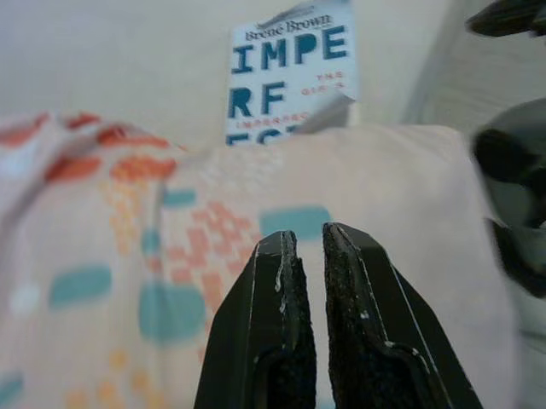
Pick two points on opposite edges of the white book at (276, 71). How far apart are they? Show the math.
Physical size ≈ 13.3 cm
Edges: (229, 75), (355, 67)
Size in the image = √((355 - 229)² + (75 - 67)²) = 126 px
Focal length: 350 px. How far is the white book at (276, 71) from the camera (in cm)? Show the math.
Distance from the camera = focal length × physical size / size in the image = 350 × 13.3 / 126 = 36.9 cm
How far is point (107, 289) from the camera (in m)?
0.16
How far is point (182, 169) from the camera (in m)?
0.22
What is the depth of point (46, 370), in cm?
14.1
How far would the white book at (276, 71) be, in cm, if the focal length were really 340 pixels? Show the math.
Distance from the camera = focal length × physical size / size in the image = 340 × 13.3 / 126 = 35.9 cm
